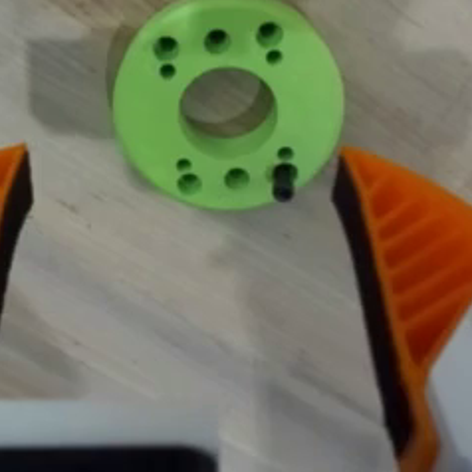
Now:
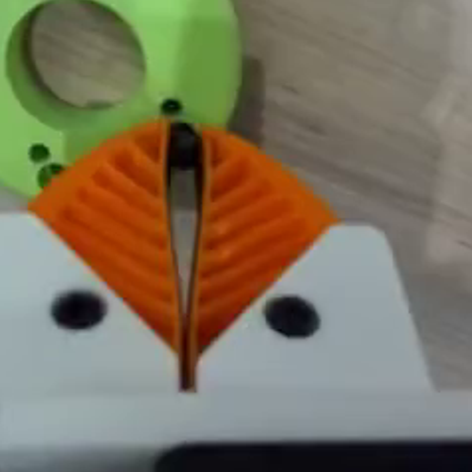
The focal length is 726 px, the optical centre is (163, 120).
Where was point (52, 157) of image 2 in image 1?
[191, 169]
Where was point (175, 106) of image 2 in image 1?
[289, 152]
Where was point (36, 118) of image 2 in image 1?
[189, 141]
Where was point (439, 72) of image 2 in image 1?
[461, 158]
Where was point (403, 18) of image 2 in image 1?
[447, 119]
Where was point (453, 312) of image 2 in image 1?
hidden
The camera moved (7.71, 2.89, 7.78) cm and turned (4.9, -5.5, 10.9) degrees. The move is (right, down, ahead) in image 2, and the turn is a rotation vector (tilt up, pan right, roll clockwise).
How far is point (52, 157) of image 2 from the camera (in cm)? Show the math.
In image 1: (191, 169)
Lens distortion: small
Without the rotation = (191, 169) rotated by (-4.9, 5.5, -10.9) degrees = (276, 219)
Shift in x = 276 - 52 = 224 px
Pixels from centre = 276 - 163 = 113 px
Depth = (focal length * move right - pixels from centre * move ahead) / shift = (726 * 7.71 - 113 * 7.78) / 224 = (5597.46 - 879.14) / 224 = 4718.32 / 224 = 21.1 cm
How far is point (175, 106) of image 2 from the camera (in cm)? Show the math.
In image 1: (289, 152)
Lens distortion: small
Without the rotation = (289, 152) rotated by (-4.9, 5.5, -10.9) degrees = (373, 184)
Shift in x = 373 - 175 = 198 px
Pixels from centre = 373 - 163 = 210 px
Depth = (focal length * move right - pixels from centre * move ahead) / shift = (726 * 7.71 - 210 * 7.78) / 198 = (5597.46 - 1633.8) / 198 = 3963.66 / 198 = 20.0 cm
